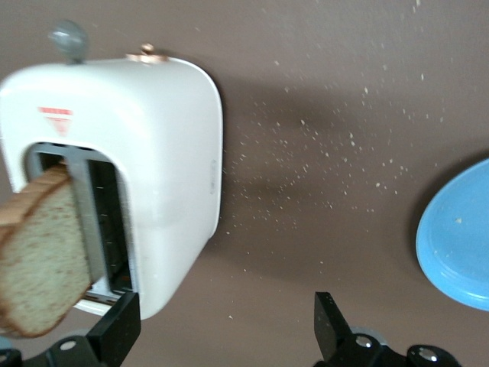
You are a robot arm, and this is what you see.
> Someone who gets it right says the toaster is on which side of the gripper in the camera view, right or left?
Left
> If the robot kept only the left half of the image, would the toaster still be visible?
Yes
